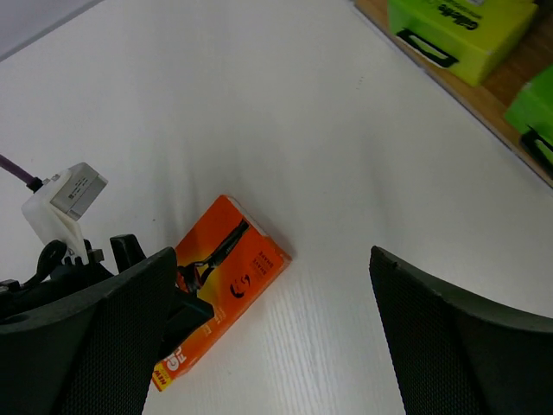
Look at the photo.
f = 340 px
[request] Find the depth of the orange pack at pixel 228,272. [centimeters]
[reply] 34.0 cm
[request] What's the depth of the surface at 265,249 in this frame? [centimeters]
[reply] 32.9 cm
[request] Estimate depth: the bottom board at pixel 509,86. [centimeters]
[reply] 27.7 cm
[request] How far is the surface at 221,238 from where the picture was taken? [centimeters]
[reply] 34.9 cm
